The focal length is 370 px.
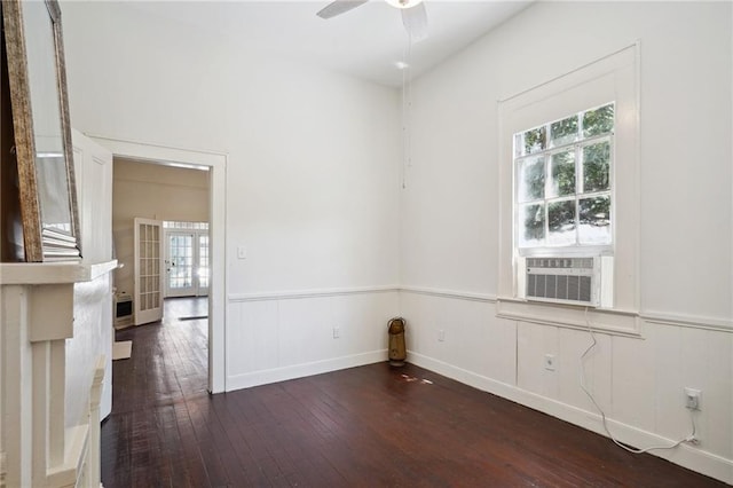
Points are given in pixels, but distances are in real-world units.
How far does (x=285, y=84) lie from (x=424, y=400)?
3271 millimetres

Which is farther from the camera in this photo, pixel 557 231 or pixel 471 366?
pixel 471 366

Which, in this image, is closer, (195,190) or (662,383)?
(662,383)

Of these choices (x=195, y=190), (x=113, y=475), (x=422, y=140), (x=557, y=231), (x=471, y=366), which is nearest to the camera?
(x=113, y=475)

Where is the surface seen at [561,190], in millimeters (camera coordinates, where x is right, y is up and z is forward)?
(1481, 404, 2814)

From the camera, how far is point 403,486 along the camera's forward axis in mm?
2006

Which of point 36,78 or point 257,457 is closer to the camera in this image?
point 36,78

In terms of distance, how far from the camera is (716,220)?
2.04m

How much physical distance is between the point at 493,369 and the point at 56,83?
3.43 metres

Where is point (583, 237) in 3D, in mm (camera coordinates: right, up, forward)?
(1562, 45, 2670)

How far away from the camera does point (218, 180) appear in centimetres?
336

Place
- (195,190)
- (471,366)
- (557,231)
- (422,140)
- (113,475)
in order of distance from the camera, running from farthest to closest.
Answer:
(195,190) → (422,140) → (471,366) → (557,231) → (113,475)

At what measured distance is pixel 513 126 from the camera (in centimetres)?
316

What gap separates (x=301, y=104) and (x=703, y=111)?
3181 millimetres

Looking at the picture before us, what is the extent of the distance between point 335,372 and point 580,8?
12.4 ft

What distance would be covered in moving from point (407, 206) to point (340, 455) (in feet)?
9.05

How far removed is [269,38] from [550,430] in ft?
13.0

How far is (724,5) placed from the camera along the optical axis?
2020mm

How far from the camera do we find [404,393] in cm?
331

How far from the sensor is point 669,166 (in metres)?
2.23

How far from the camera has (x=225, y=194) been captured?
3.39 m

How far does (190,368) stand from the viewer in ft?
13.2

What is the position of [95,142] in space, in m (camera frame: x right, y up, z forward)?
(-2.04, 0.76, 2.79)
